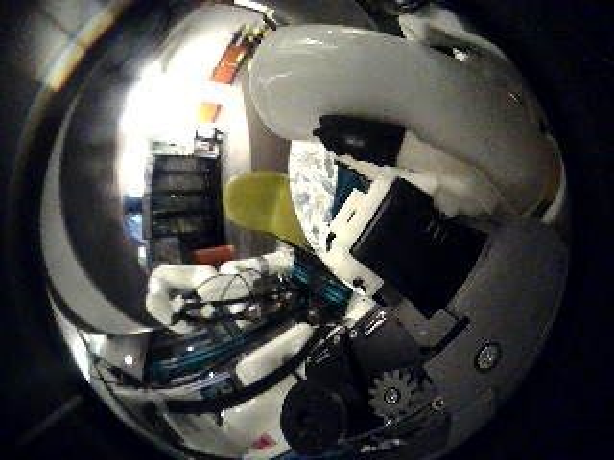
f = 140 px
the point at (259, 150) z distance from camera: 2.14 metres.
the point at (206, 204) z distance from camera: 3.00 metres.
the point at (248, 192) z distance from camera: 0.97 metres.
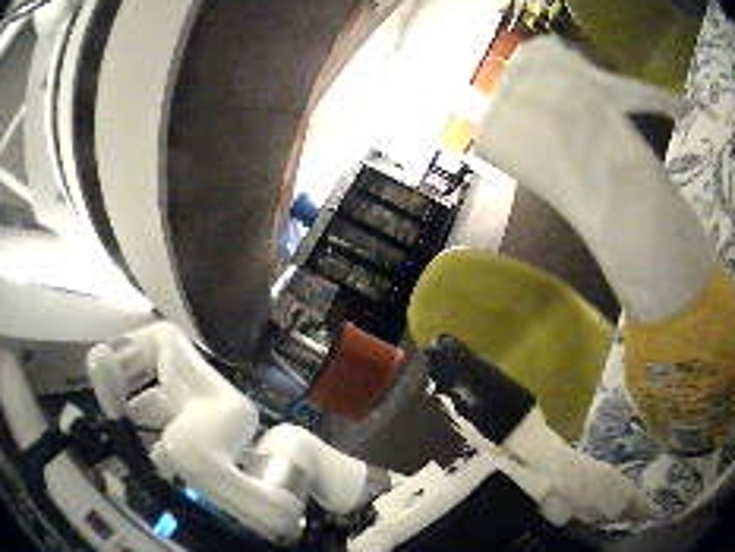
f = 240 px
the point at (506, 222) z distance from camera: 2.07 metres.
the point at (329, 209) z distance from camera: 3.25 metres.
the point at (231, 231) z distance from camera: 2.35 metres.
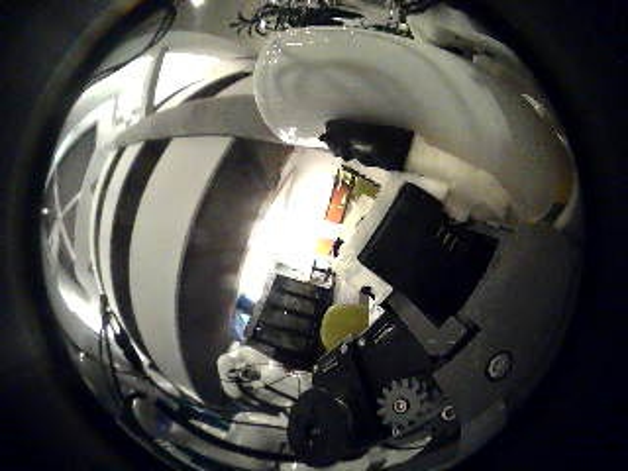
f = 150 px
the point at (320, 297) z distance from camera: 3.83 metres.
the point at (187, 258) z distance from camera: 1.44 metres.
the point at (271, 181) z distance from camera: 3.10 metres.
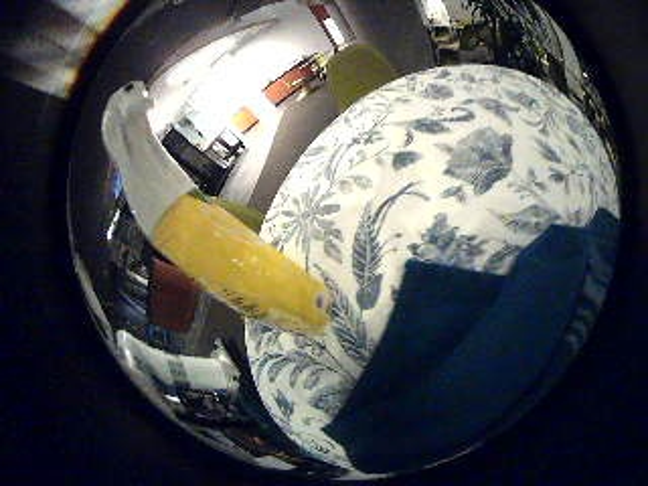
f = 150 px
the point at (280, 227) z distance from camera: 0.22 metres.
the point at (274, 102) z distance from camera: 4.18 metres.
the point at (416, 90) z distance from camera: 0.26 metres.
